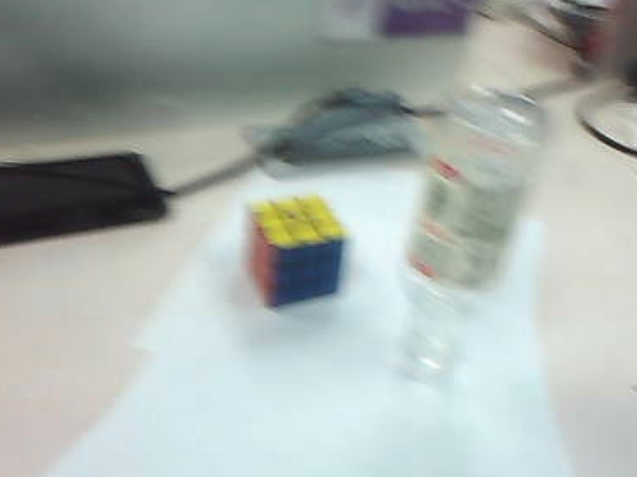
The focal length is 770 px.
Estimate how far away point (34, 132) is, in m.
0.691
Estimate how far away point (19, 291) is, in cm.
52.8
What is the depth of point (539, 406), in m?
0.516
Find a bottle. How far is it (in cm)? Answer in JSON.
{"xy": [471, 213], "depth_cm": 42.1}
